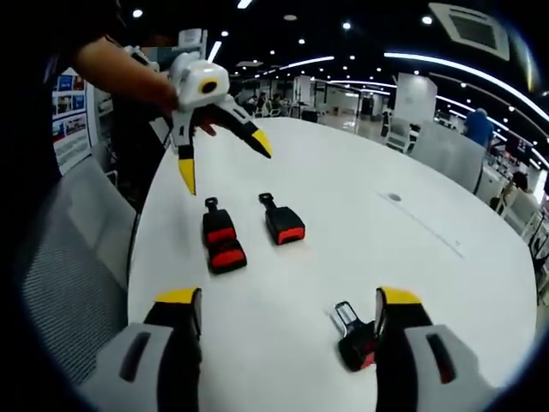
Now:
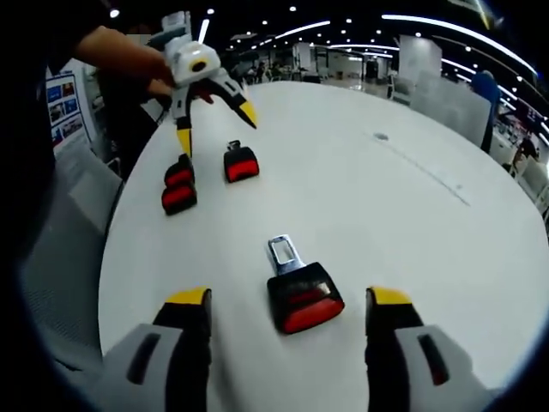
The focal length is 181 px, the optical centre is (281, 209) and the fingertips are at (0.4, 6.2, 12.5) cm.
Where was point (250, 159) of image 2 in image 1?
[298, 225]
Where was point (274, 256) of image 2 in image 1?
[340, 318]
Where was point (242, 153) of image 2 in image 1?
[287, 214]
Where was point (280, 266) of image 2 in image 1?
[346, 326]
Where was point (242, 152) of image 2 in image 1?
[286, 213]
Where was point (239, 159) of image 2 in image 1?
[287, 223]
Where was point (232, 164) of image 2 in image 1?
[284, 228]
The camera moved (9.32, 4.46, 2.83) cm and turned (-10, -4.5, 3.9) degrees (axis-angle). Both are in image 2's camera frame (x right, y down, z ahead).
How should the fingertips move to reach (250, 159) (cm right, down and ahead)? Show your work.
Match in image 1: (298, 225)
Lens distortion: small
Without the rotation = (298, 225) rotated by (10, 4.5, -3.9) degrees = (312, 192)
Disparity in x = 312 − 250 = 62 px
Pixels from centre = 312 − 281 = 31 px
Depth = (focal length × move right − pixels from centre × move ahead) / disparity = (181 × 9.32 − 31 × 2.83) / 62 = (1686.92 − 87.73) / 62 = 1599.19 / 62 = 25.8 cm
Right of the camera ≈ -4.7 cm
Down from the camera ≈ -7.5 cm
From the fingertips = (right, down, depth) − fingertips = (-4.7, -7.5, 25.8) − (0.4, 6.2, 12.5) = (-5.1, -13.7, 13.3) cm
Would closing now pinch that exact spot? no
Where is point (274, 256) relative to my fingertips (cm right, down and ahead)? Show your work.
Match in image 1: (340, 318)
Lens distortion: too large to triangulate
Depth ≈ 16.1 cm
Right of the camera = (x − centre x) × depth / focal length = (274 − 281) × 16.1 / 181 = -0.6 cm
Down from the camera = (y − centre y) × depth / focal length = (256 − 209) × 16.1 / 181 = 4.2 cm
From the fingertips = (right, down, depth) − fingertips = (-0.6, 4.2, 16.1) − (0.4, 6.2, 12.5) = (-1.0, -2.0, 3.6) cm
Would closing now pinch that exact spot? no
